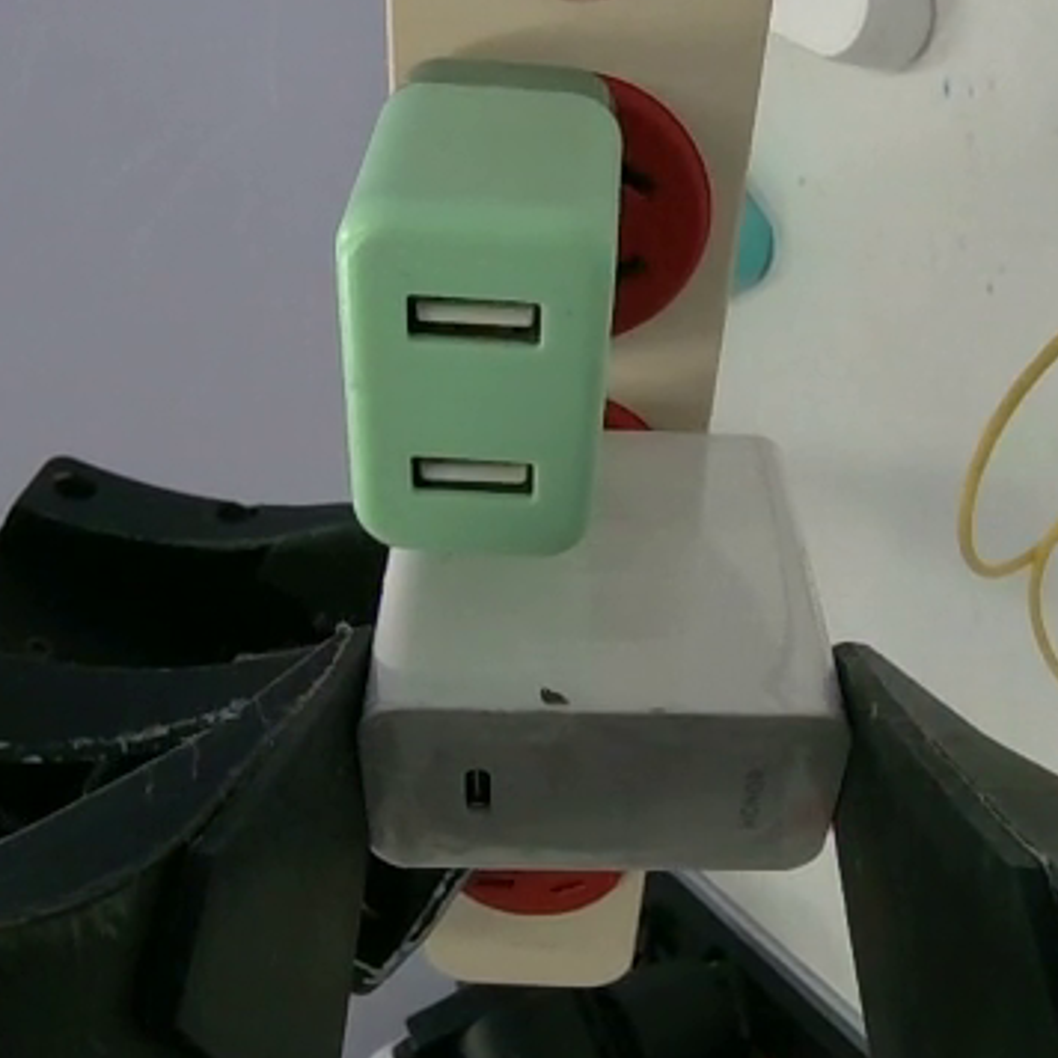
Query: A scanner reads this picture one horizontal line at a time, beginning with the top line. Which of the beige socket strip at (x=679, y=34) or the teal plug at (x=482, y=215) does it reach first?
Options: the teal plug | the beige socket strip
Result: the beige socket strip
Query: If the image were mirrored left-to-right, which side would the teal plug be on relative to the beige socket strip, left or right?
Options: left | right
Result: right
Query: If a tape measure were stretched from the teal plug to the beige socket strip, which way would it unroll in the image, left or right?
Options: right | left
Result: right
